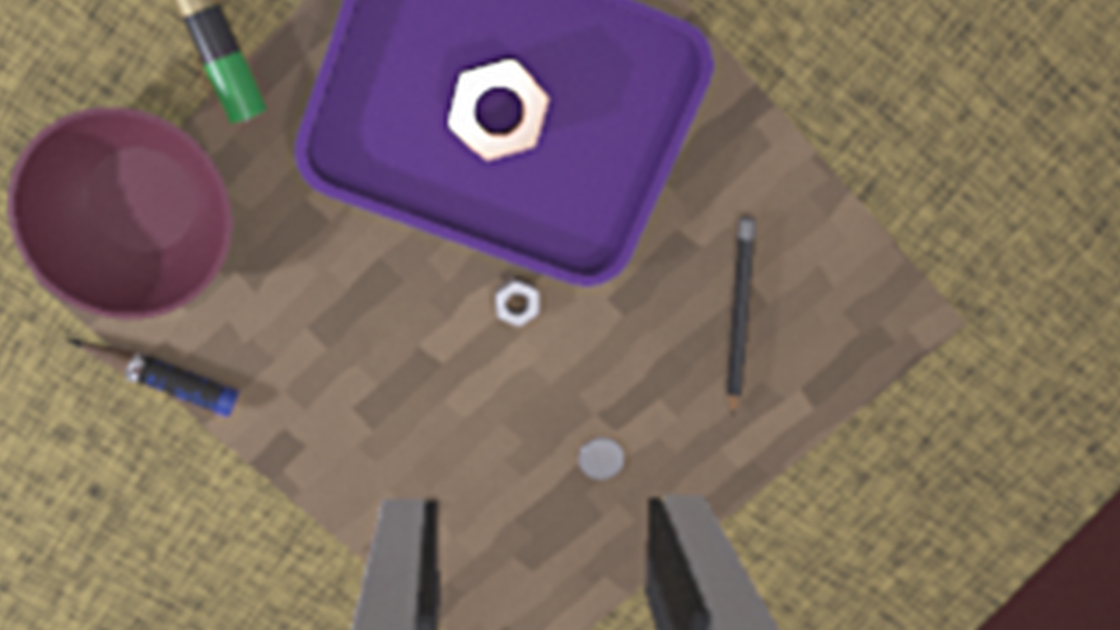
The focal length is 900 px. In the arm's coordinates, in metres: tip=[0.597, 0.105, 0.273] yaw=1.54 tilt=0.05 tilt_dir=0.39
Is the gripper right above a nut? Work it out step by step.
Nut: at (509, 134)
Where the gripper would land: (479, 178)
Error right in the image ~ 0.012 m
Error up in the image ~ 0.024 m
Image right, in the arm's axes = (cos(yaw), sin(yaw)) = (cos(1.54), sin(1.54)) = (0.031, 1.000)
Image up, in the arm's axes = (-sin(yaw), cos(yaw)) = (-1.000, 0.031)
Move = error right * image right + error up * image up = 0.012 * (0.031, 1.000) + 0.024 * (-1.000, 0.031) = (-0.024, 0.013) m
Goal = tip + move = (0.597, 0.105) + (-0.024, 0.013) = (0.573, 0.118) m
Distance to move = sqrt((-0.024)**2 + 0.013**2) = 0.027 m
Lined up (within 0.02 m)? 0.027 >= 0.02, so no
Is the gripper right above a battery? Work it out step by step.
Battery: at (218, 47)
Where the gripper would land: (479, 178)
Error right in the image ~ -0.115 m
Error up in the image ~ 0.064 m
Image right, in the arm's axes = (cos(yaw), sin(yaw)) = (cos(1.54), sin(1.54)) = (0.031, 1.000)
Image up, in the arm's axes = (-sin(yaw), cos(yaw)) = (-1.000, 0.031)
Move = error right * image right + error up * image up = -0.115 * (0.031, 1.000) + 0.064 * (-1.000, 0.031) = (-0.068, -0.113) m
Goal = tip + move = (0.597, 0.105) + (-0.068, -0.113) = (0.529, -0.008) m
Distance to move = sqrt((-0.068)**2 + (-0.113)**2) = 0.132 m
Lined up (within 0.02 m)? 0.132 >= 0.02, so no
